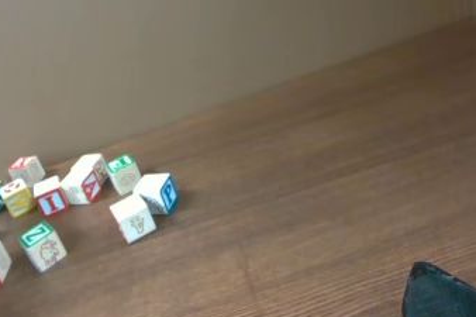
Query: In the camera view, which side of the baseball cube @ x=40, y=241, right or left, faces away from the gripper?
Result: Left
Query: Is the gripper's left side, from the camera's view, the side facing the green-and-white cube @ x=124, y=172?
Result: Yes
Query: Suppose the baseball cube @ x=40, y=241 got nudged directly toward the green-and-white cube @ x=124, y=172. Would it move to the left or right in the image?
Result: Right
Query: If the camera image were accidentally flipped horizontally once, which side of the gripper would the football cube @ x=130, y=210 be on, left or right?
Result: Right
Query: If you index the photo as a matrix with rows counted from the top, does the green-and-white cube @ x=124, y=172 sit in an earlier row than the baseball cube @ x=40, y=241?
Result: Yes
